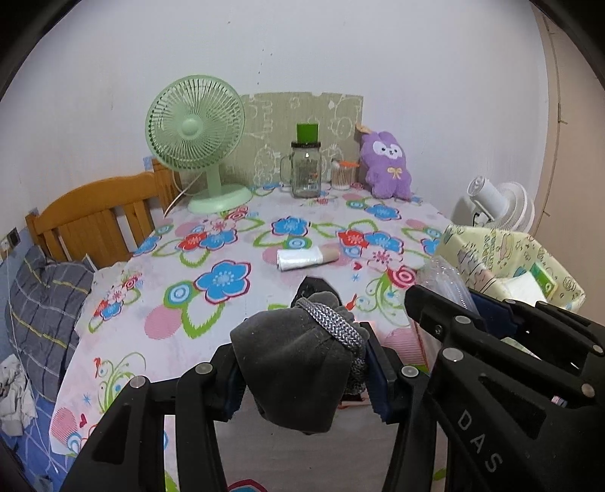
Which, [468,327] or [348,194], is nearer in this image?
[468,327]

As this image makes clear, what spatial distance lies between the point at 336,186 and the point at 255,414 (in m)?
0.604

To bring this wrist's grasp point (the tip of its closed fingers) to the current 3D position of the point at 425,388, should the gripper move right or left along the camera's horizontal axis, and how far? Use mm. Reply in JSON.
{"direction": "right", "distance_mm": 39}

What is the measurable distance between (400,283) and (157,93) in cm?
79.6

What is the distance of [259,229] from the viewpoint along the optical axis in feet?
1.444

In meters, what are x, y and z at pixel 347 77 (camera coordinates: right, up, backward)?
(0.124, 0.544, -0.506)

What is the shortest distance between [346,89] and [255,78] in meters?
0.264

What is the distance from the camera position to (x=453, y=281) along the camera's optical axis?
4.23 inches

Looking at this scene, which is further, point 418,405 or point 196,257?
point 196,257

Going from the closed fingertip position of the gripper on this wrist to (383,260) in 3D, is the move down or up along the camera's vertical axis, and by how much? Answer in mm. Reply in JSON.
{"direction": "up", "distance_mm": 41}

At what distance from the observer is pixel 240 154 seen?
61.6cm

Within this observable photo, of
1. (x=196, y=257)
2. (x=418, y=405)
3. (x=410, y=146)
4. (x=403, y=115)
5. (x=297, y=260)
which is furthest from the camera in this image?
(x=410, y=146)

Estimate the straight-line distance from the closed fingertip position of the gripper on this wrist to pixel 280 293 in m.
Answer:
0.169

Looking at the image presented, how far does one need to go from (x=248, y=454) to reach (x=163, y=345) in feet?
0.514

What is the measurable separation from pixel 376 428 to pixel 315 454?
0.184 feet

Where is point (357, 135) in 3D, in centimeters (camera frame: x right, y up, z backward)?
(16.0, 39.1, -61.6)

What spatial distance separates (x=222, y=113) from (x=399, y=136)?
0.548 metres

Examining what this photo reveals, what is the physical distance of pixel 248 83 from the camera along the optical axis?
49.1cm

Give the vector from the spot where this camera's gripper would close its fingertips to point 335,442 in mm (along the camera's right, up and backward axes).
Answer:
(25, -110, -18)

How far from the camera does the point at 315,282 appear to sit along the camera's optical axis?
0.681ft

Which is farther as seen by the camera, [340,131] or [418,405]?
[340,131]

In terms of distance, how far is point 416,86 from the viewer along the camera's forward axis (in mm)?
518

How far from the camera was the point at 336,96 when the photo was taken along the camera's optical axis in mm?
543

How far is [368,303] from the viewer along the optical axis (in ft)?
0.917

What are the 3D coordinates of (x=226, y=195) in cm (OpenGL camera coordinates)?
(-19.7, 17.3, -54.4)

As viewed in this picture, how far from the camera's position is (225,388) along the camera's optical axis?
6.8 centimetres

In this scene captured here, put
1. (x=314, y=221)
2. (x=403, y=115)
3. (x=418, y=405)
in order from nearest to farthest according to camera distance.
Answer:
(x=418, y=405)
(x=314, y=221)
(x=403, y=115)
